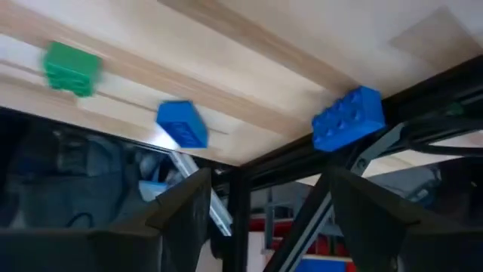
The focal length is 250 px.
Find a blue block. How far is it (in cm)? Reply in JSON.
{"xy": [352, 118], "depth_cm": 20.2}
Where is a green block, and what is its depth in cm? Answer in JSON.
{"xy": [71, 65], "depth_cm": 17.7}
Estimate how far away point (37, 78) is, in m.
0.219
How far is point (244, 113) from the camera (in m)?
0.257
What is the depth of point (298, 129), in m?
0.284
